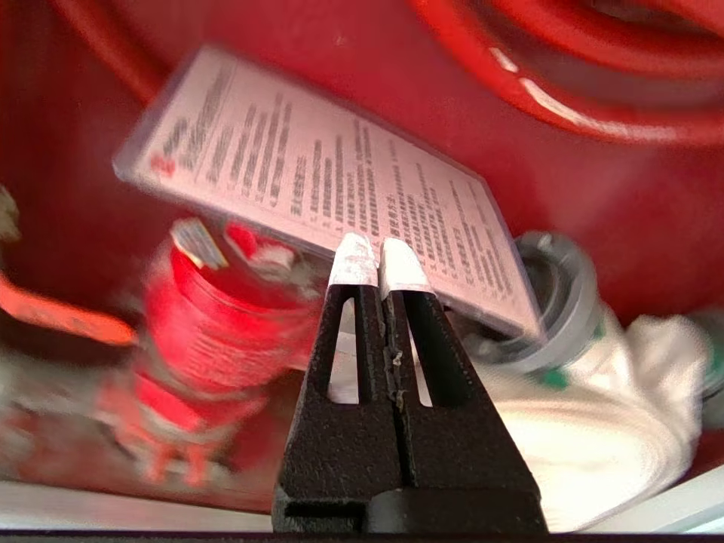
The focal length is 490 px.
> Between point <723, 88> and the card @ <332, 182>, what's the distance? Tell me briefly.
The distance from point <723, 88> to the card @ <332, 182> is 20.3 cm.
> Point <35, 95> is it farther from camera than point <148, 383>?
No.
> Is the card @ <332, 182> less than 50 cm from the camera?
Yes.
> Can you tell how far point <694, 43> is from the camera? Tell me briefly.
From the viewpoint of this photo, point <694, 43> is 22.7 cm away.
